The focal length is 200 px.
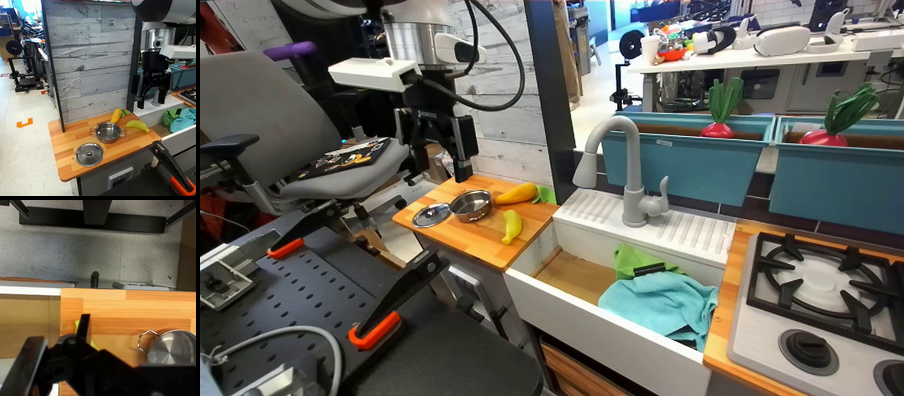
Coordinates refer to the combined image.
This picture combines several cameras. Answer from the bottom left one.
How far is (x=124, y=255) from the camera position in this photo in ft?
3.008

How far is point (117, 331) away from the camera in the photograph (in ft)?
1.100

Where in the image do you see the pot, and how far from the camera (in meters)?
(177,349), 0.340 meters

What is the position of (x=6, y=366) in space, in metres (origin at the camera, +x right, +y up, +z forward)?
(-0.179, -0.135, 0.406)

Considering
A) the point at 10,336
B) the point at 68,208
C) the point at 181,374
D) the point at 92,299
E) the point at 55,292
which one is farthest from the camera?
the point at 68,208

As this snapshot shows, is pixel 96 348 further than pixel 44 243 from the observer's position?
No

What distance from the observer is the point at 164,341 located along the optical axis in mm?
337

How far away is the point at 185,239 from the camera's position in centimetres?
84.7

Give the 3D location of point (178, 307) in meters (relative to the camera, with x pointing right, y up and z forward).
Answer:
(0.138, -0.016, 0.334)

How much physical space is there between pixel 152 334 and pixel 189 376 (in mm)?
260

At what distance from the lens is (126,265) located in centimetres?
92.1

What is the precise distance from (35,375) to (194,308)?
31.4cm

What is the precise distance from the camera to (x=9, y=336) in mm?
437

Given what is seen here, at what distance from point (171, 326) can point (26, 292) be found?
26.5cm

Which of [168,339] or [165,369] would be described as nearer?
[165,369]

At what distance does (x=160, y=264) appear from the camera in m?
0.924

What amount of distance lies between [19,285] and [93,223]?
0.524 metres

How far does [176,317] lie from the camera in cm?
33.6
